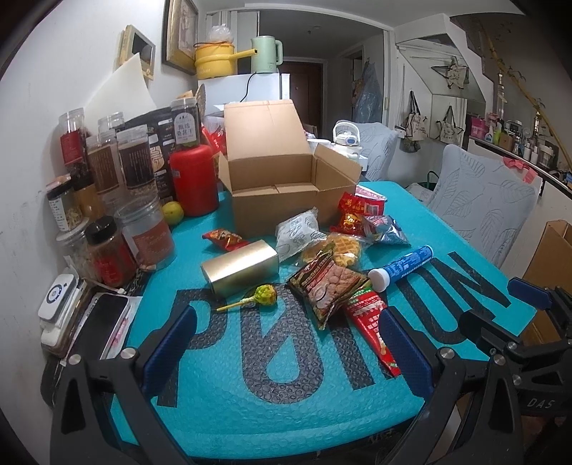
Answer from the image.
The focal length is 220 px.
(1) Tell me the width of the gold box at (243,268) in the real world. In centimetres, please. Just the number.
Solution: 5.5
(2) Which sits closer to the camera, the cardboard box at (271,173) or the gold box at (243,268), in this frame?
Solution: gold box
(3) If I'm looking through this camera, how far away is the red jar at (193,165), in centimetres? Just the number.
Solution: 40.9
